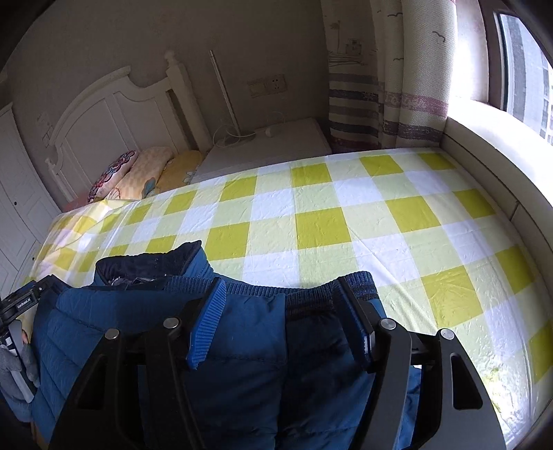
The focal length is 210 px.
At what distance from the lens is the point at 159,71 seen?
2.317 feet

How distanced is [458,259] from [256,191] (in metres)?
0.284

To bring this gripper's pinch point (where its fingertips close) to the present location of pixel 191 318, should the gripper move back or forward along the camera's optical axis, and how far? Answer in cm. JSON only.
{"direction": "back", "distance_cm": 5.1}

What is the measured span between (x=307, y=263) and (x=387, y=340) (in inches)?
5.79

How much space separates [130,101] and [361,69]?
3.587 feet

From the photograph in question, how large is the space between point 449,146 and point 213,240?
17.28 inches

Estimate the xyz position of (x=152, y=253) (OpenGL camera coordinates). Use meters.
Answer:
(-0.173, -0.034, -0.255)

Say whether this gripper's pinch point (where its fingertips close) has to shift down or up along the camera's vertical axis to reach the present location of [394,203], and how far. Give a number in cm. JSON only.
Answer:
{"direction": "up", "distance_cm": 6.8}

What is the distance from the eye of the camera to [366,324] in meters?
0.073

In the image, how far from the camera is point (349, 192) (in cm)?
26.9

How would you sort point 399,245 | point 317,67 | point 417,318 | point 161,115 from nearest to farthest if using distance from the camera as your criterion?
point 417,318 → point 399,245 → point 317,67 → point 161,115

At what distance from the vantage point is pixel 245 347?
0.112 meters

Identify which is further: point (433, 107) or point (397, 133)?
point (397, 133)

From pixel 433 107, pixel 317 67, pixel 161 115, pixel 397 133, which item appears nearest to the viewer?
pixel 433 107

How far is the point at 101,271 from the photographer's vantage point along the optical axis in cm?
22.0

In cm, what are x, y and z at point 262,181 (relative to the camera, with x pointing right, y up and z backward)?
(-2.6, 7.4, -33.6)

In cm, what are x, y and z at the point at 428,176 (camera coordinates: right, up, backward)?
(22.6, 7.9, -25.8)

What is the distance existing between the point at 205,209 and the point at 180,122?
86.8cm

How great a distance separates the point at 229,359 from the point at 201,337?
4.9 cm

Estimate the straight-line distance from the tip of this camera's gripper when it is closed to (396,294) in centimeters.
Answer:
11.0

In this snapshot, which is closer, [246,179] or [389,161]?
[389,161]

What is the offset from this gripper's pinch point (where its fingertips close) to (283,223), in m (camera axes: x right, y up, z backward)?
(0.004, 0.042, -0.128)

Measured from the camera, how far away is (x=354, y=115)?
0.618 m

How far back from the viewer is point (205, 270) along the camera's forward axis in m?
0.201

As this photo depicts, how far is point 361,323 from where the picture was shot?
74 mm

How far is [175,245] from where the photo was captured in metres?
0.277

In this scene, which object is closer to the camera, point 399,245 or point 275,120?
point 399,245
